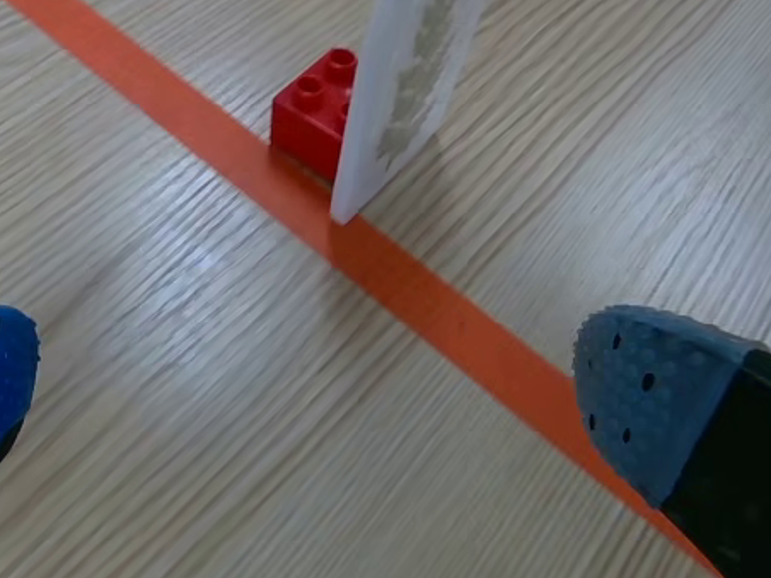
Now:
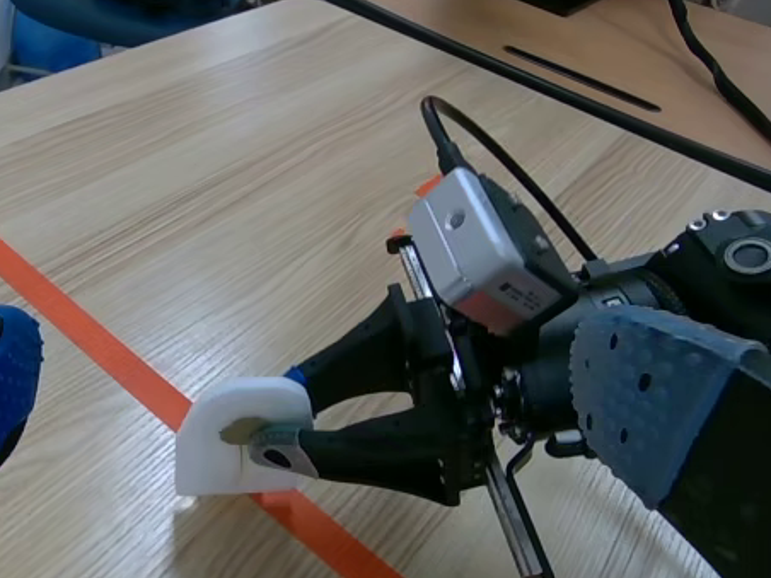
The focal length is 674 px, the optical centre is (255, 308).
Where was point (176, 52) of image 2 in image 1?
out of view
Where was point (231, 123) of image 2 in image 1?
out of view
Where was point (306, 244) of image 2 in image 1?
out of view
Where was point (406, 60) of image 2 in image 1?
out of view
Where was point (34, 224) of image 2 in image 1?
out of view
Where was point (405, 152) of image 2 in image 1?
out of view
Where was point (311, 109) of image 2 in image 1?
out of view
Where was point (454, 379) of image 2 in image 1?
out of view
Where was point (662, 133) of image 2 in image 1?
out of view
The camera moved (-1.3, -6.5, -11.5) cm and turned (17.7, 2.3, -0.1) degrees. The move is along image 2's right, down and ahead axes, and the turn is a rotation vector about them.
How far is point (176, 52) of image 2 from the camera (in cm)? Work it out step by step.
Match in image 1: out of view, so can't triangulate
Depth ≈ 64.6 cm
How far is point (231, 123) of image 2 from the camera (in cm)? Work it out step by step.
Match in image 1: out of view, so can't triangulate
Depth ≈ 56.5 cm
